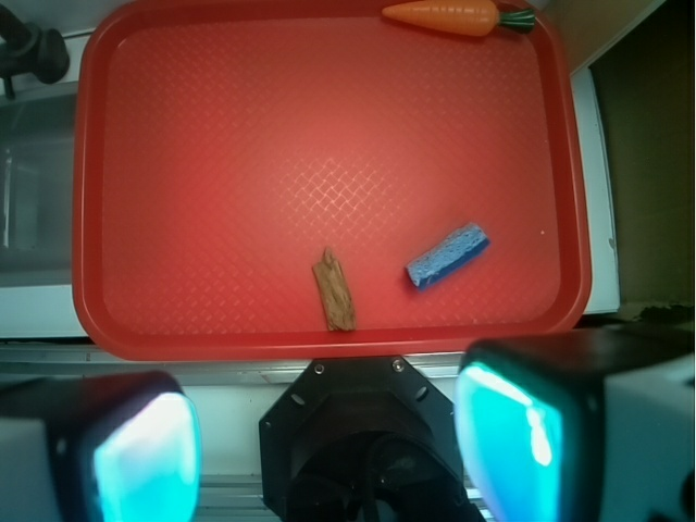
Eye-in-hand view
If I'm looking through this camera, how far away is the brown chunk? 28.0cm
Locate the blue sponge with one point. (447,256)
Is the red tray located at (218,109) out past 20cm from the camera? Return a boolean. true
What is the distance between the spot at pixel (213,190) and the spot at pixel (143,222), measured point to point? 6.3cm
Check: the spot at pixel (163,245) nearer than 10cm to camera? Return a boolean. false
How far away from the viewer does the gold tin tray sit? I don't see any gold tin tray in this image.
